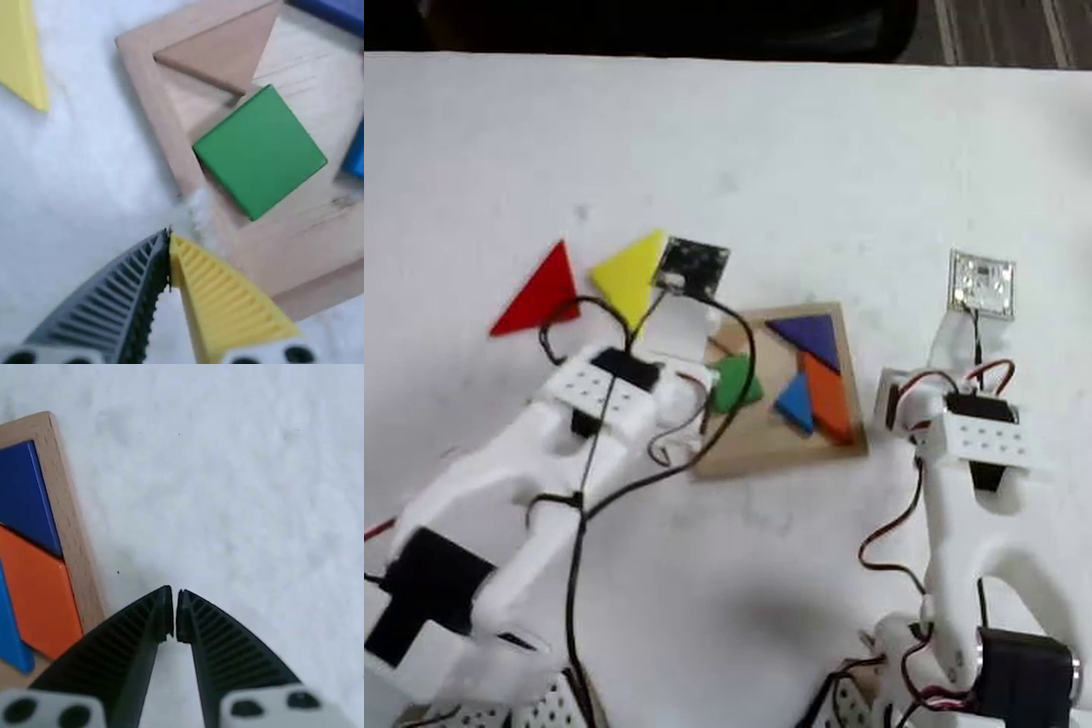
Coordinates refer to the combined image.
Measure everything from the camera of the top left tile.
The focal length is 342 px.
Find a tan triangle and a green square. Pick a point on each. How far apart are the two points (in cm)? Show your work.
Tan triangle: at (223, 53), depth ≈ 12.2 cm
Green square: at (261, 150), depth ≈ 12.3 cm
Offset in the image plane ≈ 3.7 cm
Depth offset = 12.3 - 12.2 = 0.1 cm
Straight-line distance = √(offset in the image plane² + depth offset²) = √(3.7² + 0.1²) = 3.7 cm
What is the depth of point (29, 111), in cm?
12.7
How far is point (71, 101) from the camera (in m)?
0.127
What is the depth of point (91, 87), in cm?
12.7
